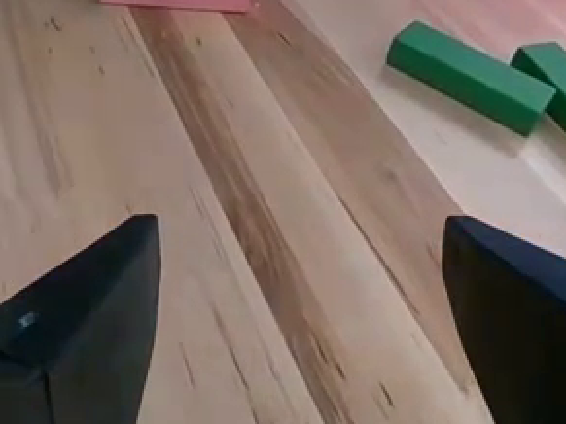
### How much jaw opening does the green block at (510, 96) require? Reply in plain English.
My estimate is 25 mm.

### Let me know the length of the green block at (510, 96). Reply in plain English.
I make the green block at (510, 96) about 73 mm.

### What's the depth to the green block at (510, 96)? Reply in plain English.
Looks like 277 mm.

